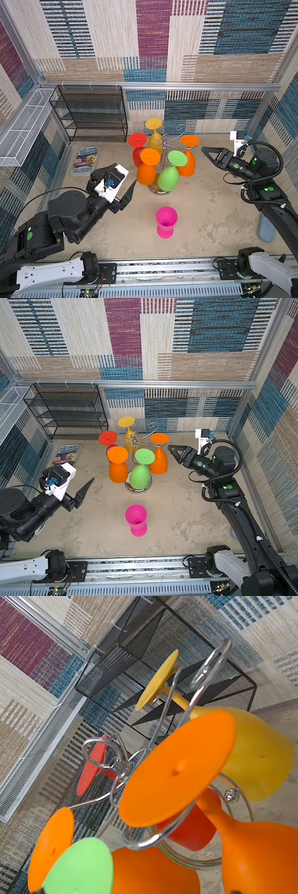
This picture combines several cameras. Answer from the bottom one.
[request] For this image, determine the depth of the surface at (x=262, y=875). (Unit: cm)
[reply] Depth: 16.2 centimetres.
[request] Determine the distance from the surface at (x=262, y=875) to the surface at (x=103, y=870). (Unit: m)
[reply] Somewhere around 0.091 metres.
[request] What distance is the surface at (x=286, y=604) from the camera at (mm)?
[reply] I'd say 507 millimetres.
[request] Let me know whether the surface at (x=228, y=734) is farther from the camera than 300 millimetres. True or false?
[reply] false
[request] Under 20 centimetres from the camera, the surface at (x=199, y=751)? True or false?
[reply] true
